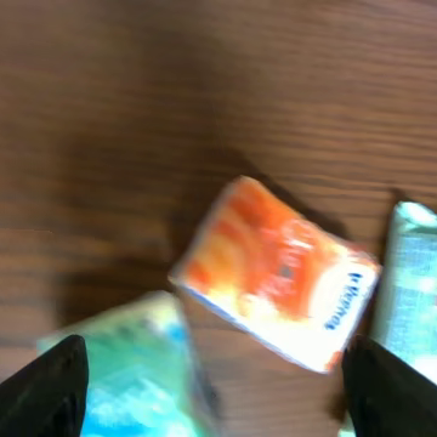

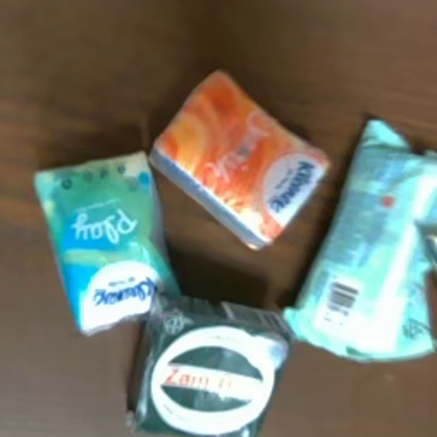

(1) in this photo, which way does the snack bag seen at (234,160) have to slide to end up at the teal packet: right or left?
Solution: right
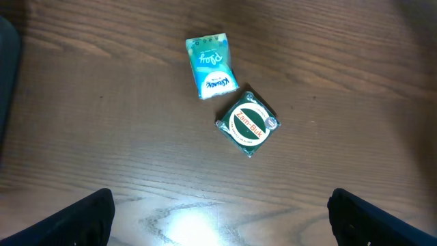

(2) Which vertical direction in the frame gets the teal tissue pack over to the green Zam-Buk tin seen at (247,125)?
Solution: down
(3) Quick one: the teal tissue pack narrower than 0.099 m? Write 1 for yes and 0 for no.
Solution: 1
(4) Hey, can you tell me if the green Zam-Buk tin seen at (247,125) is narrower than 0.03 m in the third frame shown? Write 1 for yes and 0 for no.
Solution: 0
